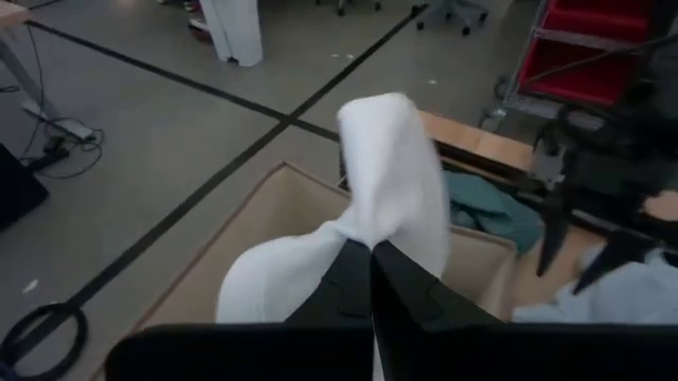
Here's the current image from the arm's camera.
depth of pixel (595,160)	0.32 meters
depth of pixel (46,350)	1.19 meters
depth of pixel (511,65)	2.51 meters
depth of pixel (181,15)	3.15 meters
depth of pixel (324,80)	2.37 meters
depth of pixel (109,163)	1.84 meters
